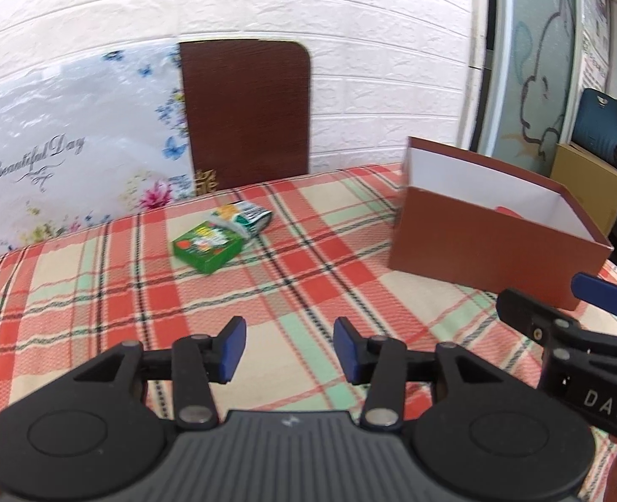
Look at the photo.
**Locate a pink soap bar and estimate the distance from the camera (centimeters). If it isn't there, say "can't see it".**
can't see it

**How far apart are the brown box near 496,249 and the point at 92,44 in real space, point to point? If it isn't there, say "can't see it".**
54.2 cm

**Any green packet in view?**
yep

